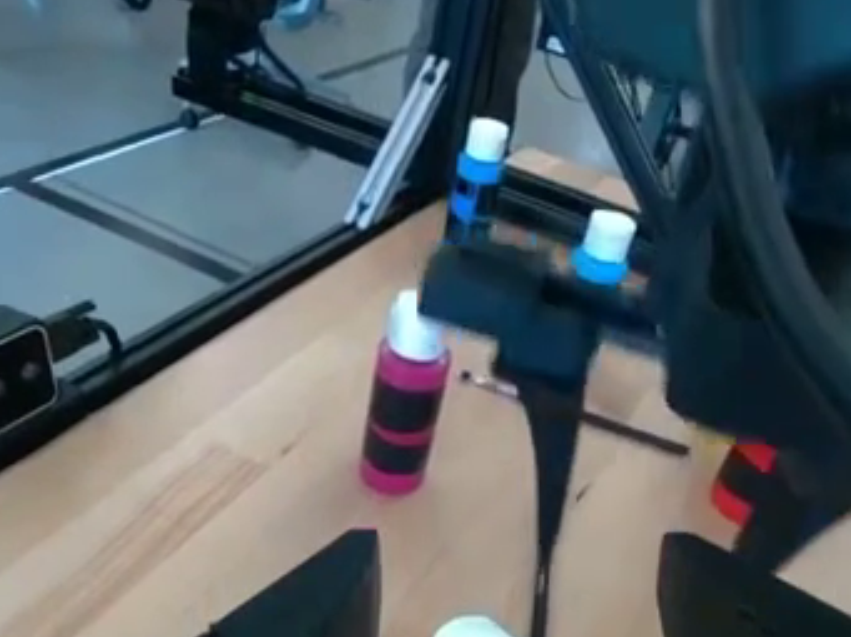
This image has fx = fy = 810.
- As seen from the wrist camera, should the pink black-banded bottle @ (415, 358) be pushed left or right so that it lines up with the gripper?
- right
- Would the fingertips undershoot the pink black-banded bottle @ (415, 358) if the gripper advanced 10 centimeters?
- yes
